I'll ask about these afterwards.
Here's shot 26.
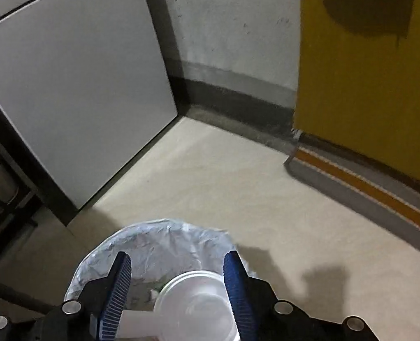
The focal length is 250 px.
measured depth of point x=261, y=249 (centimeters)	60
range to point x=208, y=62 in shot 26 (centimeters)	81
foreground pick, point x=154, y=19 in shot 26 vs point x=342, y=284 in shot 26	point x=342, y=284 in shot 26
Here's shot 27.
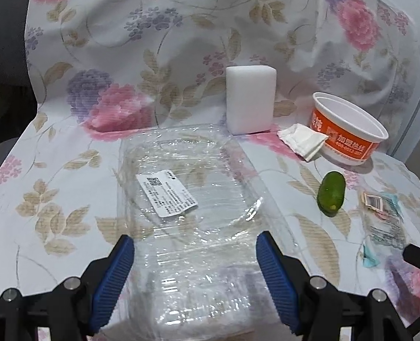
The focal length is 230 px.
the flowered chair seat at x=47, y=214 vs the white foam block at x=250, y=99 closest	flowered chair seat
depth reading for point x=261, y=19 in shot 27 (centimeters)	27
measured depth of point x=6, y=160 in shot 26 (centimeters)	57
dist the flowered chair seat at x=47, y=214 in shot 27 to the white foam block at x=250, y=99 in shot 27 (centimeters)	30
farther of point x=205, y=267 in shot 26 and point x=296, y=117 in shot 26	point x=296, y=117 in shot 26
